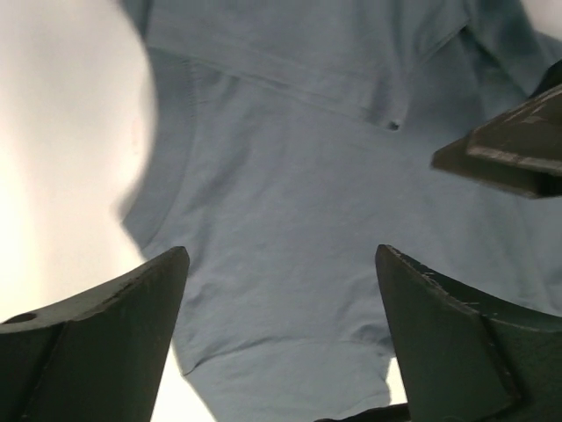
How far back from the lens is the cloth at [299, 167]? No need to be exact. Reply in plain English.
The cloth at [299, 167] lies at roughly 28 cm from the camera.
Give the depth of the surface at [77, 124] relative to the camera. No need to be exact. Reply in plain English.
The z-distance from the camera to the surface at [77, 124] is 22 cm.
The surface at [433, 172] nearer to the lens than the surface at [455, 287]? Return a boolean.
false
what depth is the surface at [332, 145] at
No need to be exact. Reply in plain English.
The range from the camera to the surface at [332, 145] is 28 cm.
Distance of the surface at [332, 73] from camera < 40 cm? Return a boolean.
true
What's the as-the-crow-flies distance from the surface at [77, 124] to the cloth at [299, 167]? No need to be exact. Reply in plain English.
As the crow flies, the surface at [77, 124] to the cloth at [299, 167] is 16 cm.
